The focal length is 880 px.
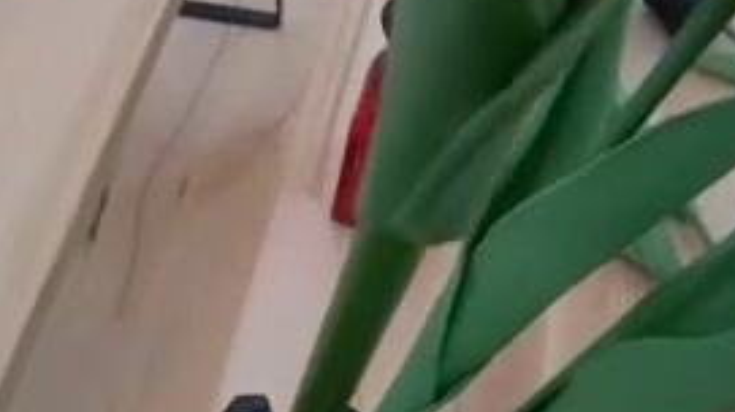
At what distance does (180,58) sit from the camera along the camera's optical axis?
0.468 metres

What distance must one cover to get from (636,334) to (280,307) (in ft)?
0.843

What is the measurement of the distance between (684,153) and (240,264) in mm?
280

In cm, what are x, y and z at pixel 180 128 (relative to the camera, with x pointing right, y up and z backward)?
(-9.6, 3.9, -44.1)

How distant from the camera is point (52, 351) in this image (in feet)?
1.197

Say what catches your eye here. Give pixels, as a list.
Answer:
- green tulip stem (310, 397)

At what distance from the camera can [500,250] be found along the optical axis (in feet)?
0.489

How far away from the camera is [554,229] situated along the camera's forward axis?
0.484ft

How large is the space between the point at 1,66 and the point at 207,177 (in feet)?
0.555

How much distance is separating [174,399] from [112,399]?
0.027m

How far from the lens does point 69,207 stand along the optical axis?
0.770 ft

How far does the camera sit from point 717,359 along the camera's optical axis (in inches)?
5.27

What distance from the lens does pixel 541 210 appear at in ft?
0.477

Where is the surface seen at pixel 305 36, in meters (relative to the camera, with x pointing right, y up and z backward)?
(-0.036, 0.091, -0.484)

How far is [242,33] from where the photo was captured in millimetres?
482
